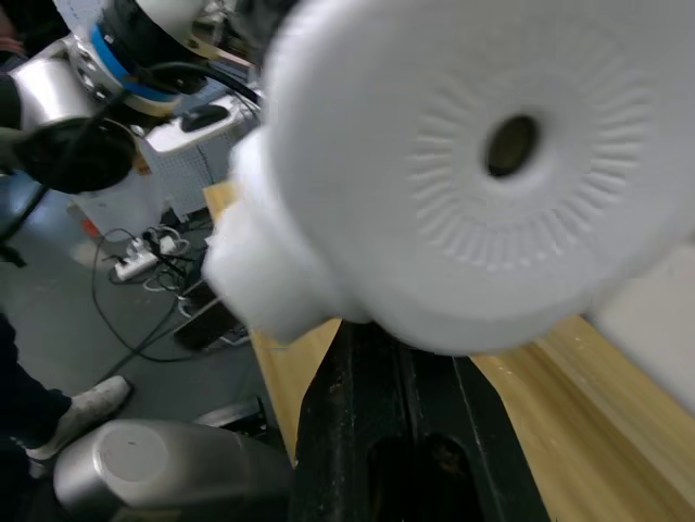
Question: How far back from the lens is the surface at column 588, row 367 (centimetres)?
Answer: 36.0 cm

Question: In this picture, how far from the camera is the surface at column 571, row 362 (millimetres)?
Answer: 365 mm

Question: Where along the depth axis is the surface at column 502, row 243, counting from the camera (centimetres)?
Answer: 6.1 cm

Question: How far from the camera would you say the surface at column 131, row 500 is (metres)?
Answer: 0.340 m

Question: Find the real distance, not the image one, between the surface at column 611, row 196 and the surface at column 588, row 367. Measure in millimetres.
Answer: 358 mm

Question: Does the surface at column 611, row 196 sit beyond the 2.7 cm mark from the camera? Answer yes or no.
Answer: yes

